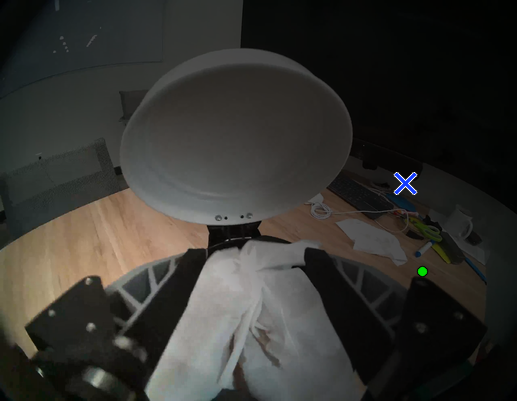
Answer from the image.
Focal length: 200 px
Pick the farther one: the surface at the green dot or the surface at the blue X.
the surface at the blue X
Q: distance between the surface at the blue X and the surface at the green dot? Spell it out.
forty-eight centimetres
